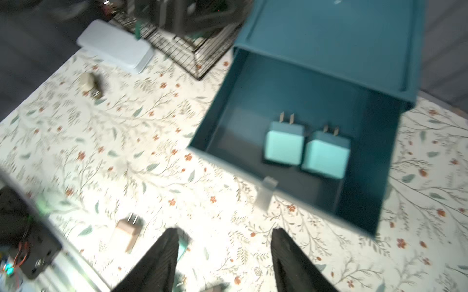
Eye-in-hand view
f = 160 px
Gripper pointing at the teal plug seen at [285, 135] with under 0.04m of offset from its axis? (yes/no)

no

What lateral offset separates the bottom drawer seen at [241, 112] from the gripper's fingertips (meters)? Reply in plain English.

My estimate is 0.016m to the right.

tcp to the bottom drawer seen at [241, 112] along the approach axis, how far
I need it in meters. Reply in plain English.

0.155m forward.

So how far away from us is the teal plug seen at [285, 135] in this picture (meters)? Reply in plain English.

Roughly 0.193m.

